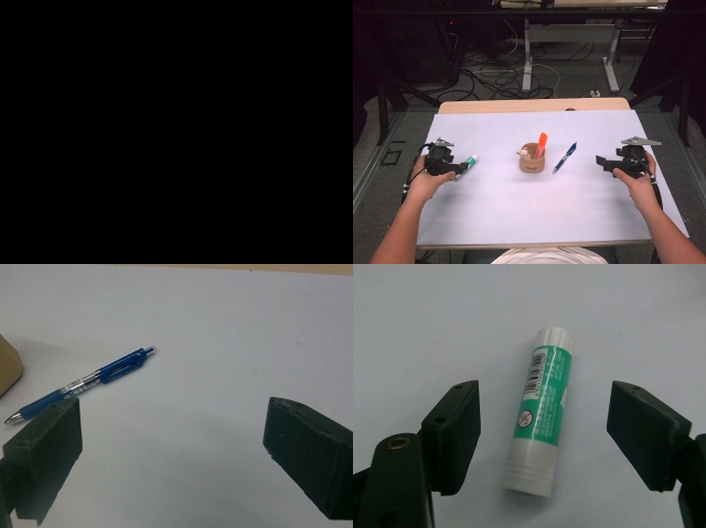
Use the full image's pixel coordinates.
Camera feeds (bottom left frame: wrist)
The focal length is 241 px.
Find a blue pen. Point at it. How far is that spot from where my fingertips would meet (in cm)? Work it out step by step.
Where the fingertips would meet: pixel (169, 409), depth ~ 11.2 cm
Blue pen: pixel (84, 384), depth ~ 21.4 cm
Forward = object depth - fingertip depth = 21.4 - 11.2 = 10.2 cm
Right of the fingertips ~ -6.8 cm
Down from the fingertips ~ -1.6 cm
Total distance = sqrt(forward**2 + right**2 + down**2) = sqrt(10.2**2 + (-6.8)**2 + (-1.6)**2) = 12.4 cm
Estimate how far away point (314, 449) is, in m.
0.07
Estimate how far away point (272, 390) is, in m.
0.19
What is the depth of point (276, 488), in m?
0.15
